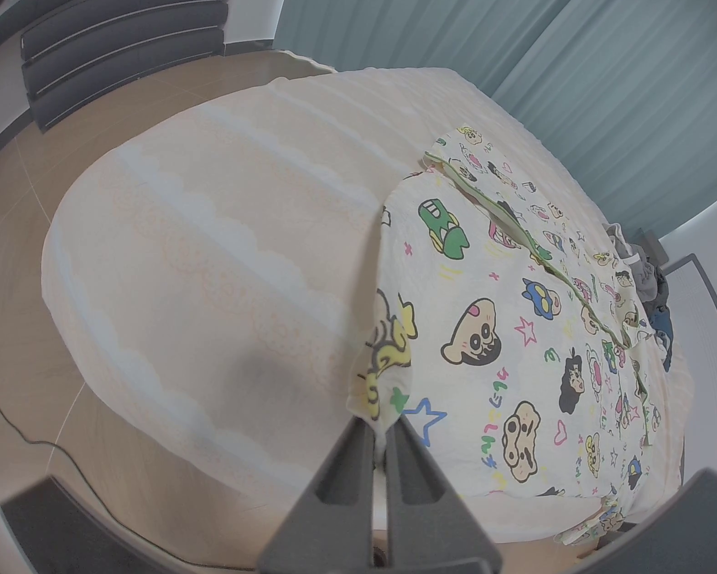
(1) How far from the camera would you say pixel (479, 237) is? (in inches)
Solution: Close to 6.7 in.
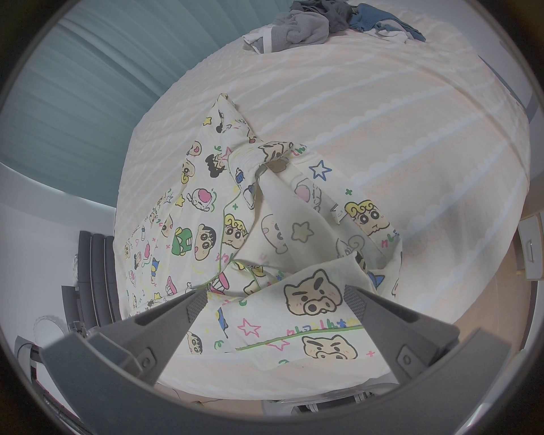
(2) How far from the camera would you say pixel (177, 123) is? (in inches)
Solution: Close to 14.1 in.
